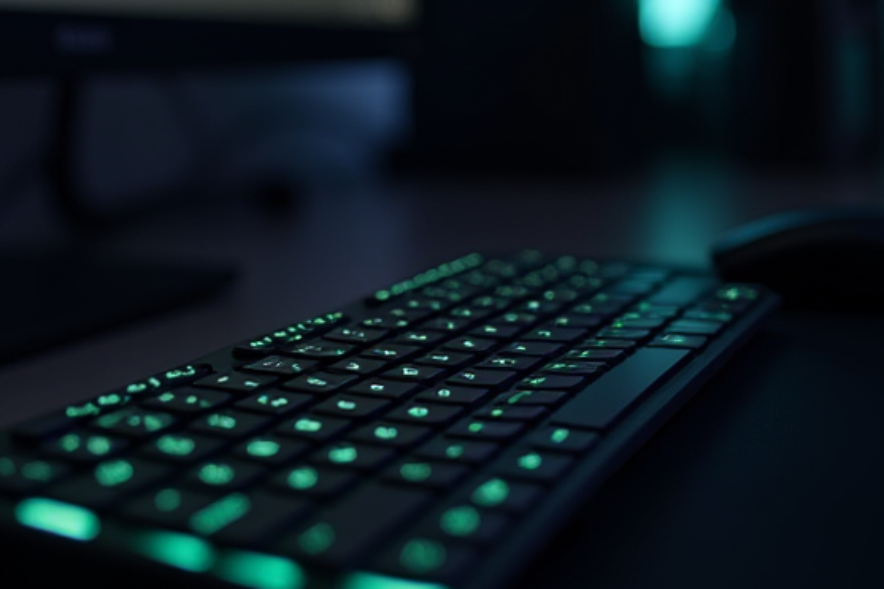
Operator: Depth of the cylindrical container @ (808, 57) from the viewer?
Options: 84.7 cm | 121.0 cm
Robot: 121.0 cm
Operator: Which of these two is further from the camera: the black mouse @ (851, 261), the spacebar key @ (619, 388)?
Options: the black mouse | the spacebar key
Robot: the black mouse
